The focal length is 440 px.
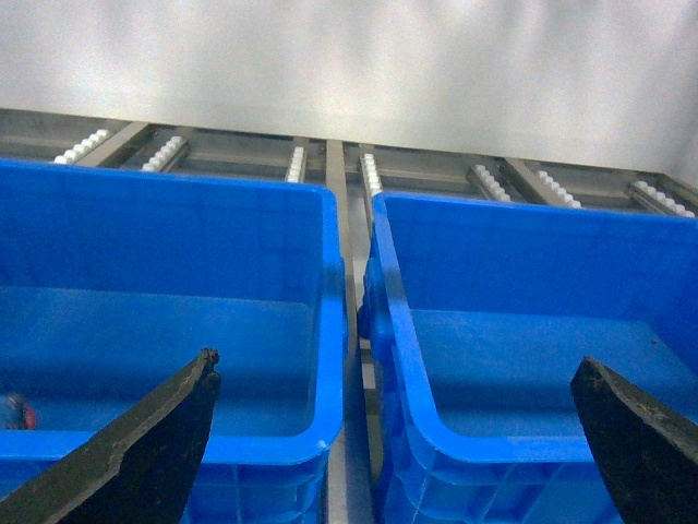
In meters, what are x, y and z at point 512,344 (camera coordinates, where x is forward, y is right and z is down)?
(0.543, 0.192, 0.089)

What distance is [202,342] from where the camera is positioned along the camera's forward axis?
48.5 centimetres

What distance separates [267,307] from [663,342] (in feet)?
1.717

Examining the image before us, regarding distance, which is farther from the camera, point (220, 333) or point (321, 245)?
point (220, 333)

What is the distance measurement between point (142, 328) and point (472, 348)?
0.384m

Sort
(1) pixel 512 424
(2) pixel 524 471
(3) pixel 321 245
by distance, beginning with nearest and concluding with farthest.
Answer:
(2) pixel 524 471 < (3) pixel 321 245 < (1) pixel 512 424

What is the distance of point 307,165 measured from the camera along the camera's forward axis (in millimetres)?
1015

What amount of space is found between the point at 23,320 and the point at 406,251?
434 mm

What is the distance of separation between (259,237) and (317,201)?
82mm

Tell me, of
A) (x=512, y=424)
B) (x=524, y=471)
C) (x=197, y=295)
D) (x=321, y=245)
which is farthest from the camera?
(x=197, y=295)

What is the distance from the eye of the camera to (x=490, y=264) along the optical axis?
0.535m

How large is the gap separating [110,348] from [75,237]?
0.131m

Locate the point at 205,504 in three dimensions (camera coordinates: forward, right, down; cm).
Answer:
(24.0, -8.3, 12.8)

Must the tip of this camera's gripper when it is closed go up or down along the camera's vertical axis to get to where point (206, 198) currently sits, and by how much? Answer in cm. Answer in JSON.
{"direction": "up", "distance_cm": 10.2}

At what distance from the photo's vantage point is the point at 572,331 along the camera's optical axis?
57.6 centimetres

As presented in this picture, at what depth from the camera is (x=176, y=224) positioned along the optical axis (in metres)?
0.480

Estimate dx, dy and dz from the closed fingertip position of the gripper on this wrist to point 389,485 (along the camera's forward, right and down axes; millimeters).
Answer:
(208, 14, 127)

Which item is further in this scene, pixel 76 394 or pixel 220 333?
pixel 220 333

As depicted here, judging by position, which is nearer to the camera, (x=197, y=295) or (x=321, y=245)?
(x=321, y=245)

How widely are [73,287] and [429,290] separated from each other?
0.432 m

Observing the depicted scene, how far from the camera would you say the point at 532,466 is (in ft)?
0.781

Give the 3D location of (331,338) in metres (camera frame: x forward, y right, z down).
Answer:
(0.284, -0.017, 0.043)

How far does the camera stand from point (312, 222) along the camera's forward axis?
484 millimetres

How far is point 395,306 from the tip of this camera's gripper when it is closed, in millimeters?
221

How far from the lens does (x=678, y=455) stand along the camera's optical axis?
71mm

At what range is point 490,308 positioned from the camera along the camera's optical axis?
577mm

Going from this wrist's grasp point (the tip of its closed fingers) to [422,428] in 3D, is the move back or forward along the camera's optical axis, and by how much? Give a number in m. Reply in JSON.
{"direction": "forward", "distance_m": 0.132}
